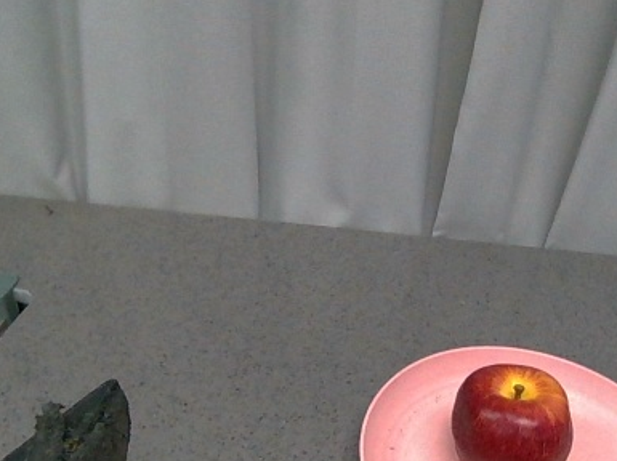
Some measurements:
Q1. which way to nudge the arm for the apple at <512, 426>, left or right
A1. right

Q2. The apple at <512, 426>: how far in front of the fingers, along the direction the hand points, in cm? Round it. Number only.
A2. 22

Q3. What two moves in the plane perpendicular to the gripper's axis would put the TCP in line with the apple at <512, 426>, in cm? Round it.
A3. right by 10, then down by 20

